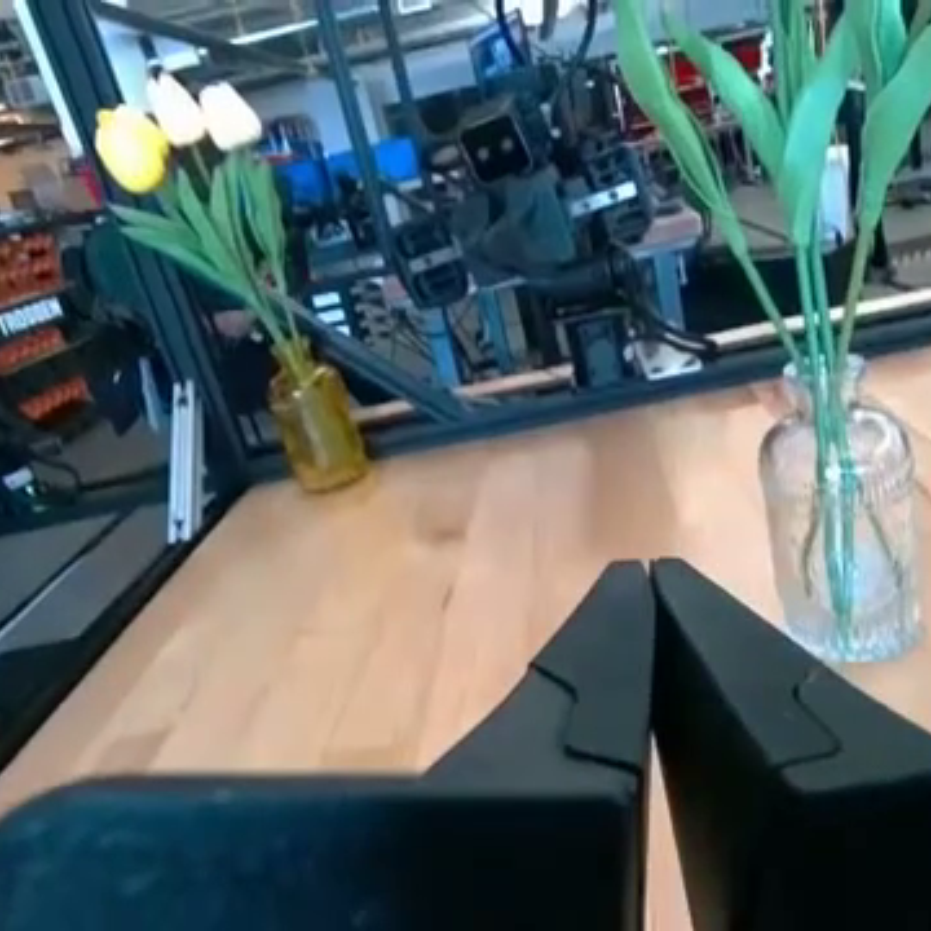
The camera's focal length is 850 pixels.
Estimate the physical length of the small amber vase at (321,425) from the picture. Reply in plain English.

close to 0.126m

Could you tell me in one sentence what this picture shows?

A black gripper reaches over a wooden tabletop holding two glass vases of artificial-looking tulips, with a cluttered workshop full of equipment behind it.

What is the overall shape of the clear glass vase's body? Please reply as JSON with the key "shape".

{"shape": "cylindrical"}

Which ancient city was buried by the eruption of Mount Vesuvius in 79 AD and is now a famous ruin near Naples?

Pompeii was buried by the eruption of Mount Vesuvius.

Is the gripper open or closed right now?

Closed

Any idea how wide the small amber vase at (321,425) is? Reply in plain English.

Around 0.060m across.

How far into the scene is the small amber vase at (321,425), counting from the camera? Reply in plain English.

Around 0.704m.

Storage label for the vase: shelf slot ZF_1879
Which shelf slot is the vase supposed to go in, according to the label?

Shelf slot ZF_1879

